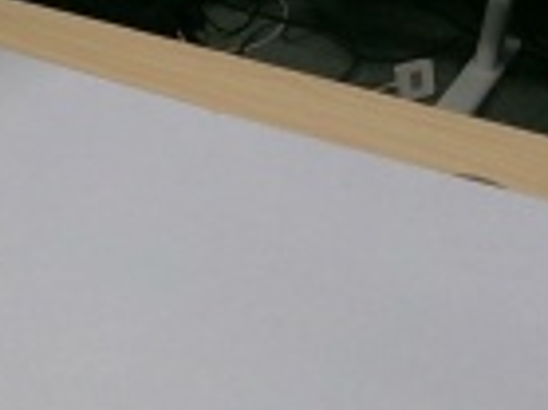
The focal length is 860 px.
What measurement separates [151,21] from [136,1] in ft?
0.205

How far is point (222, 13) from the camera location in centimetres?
205.4

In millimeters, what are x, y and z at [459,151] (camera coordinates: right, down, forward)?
(100, -30, 508)

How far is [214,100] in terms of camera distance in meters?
0.533

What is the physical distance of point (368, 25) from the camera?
202.1cm

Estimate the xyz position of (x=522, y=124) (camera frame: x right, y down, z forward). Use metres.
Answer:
(0.453, -0.151, 1.722)

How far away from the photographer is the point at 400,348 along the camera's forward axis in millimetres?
367

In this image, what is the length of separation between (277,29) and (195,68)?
1473mm

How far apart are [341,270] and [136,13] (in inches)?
60.44

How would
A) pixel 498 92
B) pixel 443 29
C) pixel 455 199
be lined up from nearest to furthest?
pixel 455 199 → pixel 498 92 → pixel 443 29

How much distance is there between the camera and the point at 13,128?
18.76 inches

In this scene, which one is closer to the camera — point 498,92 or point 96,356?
point 96,356

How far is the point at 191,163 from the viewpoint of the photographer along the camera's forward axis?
46.0cm

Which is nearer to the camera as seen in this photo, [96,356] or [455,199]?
[96,356]

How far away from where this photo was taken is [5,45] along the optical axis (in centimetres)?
57.6

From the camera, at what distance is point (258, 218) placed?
1.396ft

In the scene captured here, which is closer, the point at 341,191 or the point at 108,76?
the point at 341,191

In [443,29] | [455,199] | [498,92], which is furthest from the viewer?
[443,29]

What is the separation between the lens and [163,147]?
0.469 meters

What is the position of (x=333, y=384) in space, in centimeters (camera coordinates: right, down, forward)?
(2.2, 7.1, 34.8)

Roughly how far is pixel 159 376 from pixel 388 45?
167.9cm

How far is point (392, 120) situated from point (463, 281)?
15.4cm

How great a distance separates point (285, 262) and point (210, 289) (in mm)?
39
